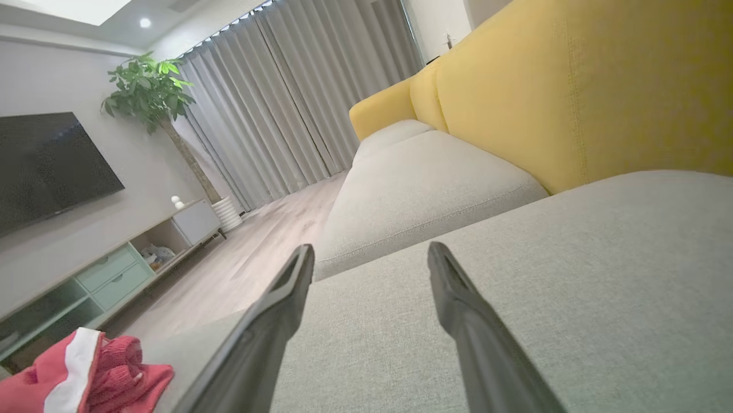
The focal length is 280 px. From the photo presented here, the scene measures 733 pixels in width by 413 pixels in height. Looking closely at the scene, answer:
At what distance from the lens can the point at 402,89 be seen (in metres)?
2.53

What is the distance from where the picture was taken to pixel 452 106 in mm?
1227

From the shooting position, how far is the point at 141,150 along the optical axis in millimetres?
2789

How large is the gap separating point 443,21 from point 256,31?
7.633 feet

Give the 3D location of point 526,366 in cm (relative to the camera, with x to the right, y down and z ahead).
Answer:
(3.5, 3.0, 6.0)

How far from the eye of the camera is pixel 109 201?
232.4cm

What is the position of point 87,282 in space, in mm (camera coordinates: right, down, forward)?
(-1751, 333, 1700)

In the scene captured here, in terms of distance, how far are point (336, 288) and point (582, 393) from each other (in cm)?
31.6

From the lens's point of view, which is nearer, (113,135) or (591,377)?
(591,377)

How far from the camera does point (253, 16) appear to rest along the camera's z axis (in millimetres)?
3097

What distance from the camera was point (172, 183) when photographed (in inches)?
118.24

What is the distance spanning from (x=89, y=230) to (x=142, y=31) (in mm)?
2355

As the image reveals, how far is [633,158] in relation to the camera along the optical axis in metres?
0.47

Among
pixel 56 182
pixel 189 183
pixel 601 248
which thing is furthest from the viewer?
pixel 189 183

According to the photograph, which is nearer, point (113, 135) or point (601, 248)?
point (601, 248)

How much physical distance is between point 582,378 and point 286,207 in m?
3.16

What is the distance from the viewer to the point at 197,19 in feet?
10.18

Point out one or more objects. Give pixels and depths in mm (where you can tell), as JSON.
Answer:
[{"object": "TV", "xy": [45, 160]}, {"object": "garment", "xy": [80, 372], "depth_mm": 320}]
